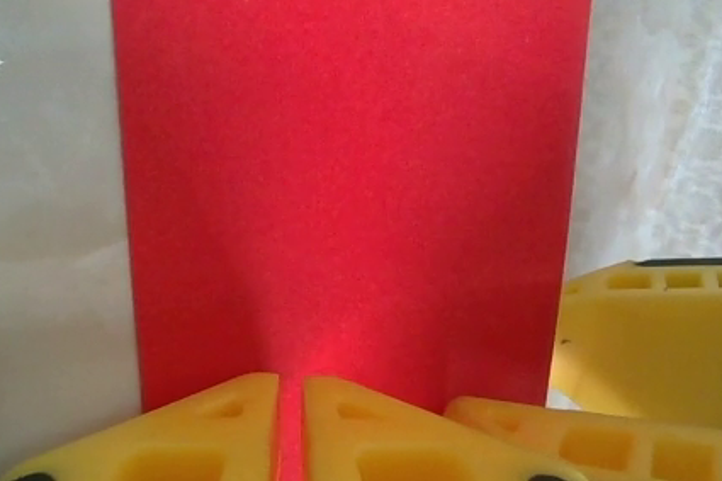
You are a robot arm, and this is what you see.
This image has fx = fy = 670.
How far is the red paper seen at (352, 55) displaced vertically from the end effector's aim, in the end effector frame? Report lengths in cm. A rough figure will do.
4 cm up
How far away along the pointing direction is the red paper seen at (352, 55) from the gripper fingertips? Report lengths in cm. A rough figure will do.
About 2 cm
